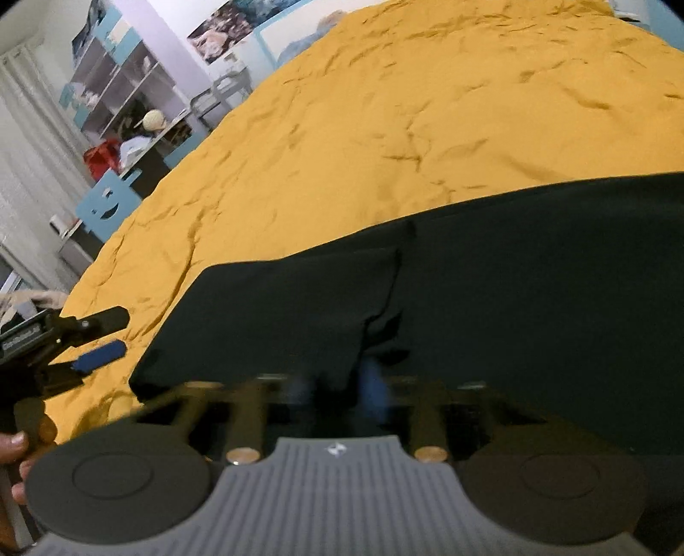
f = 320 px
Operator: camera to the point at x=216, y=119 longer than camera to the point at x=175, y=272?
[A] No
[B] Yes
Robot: [B] Yes
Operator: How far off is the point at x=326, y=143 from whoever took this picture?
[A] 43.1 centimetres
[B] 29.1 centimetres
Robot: [A] 43.1 centimetres
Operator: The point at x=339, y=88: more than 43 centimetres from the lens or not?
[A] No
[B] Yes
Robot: [B] Yes
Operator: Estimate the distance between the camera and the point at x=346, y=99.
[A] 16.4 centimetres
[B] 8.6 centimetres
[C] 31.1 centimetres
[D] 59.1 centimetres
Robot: [D] 59.1 centimetres
